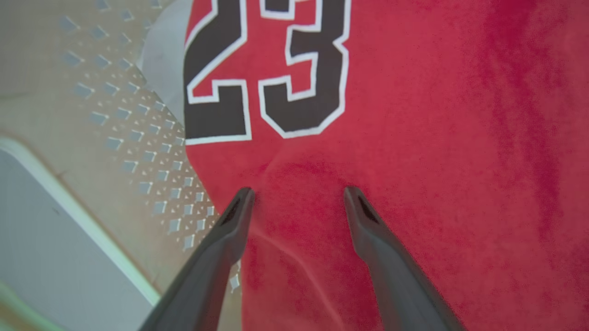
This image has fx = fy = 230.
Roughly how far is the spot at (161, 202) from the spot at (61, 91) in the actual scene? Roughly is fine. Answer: The actual distance between the spot at (161, 202) and the spot at (61, 91) is close to 6 cm.
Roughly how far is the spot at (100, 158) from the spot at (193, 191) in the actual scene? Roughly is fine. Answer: The actual distance between the spot at (100, 158) and the spot at (193, 191) is close to 6 cm.
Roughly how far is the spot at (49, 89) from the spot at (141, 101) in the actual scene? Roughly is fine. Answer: The actual distance between the spot at (49, 89) and the spot at (141, 101) is close to 5 cm.
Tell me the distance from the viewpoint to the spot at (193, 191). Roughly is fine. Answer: The depth of the spot at (193, 191) is 15 cm.
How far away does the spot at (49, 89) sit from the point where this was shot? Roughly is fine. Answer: Seen from the camera, the spot at (49, 89) lies at a depth of 8 cm.
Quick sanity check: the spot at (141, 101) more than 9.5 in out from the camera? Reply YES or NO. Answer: NO
